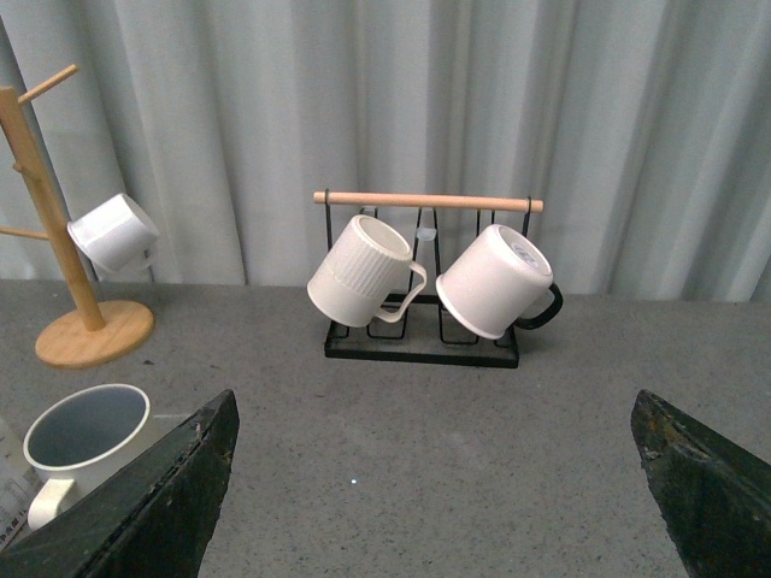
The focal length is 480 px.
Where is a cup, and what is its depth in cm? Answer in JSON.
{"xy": [368, 261], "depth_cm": 47.7}
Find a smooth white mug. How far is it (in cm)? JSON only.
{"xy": [92, 432], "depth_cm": 38.3}
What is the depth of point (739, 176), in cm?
61.8
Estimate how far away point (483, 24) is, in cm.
55.1
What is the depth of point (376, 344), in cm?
57.7
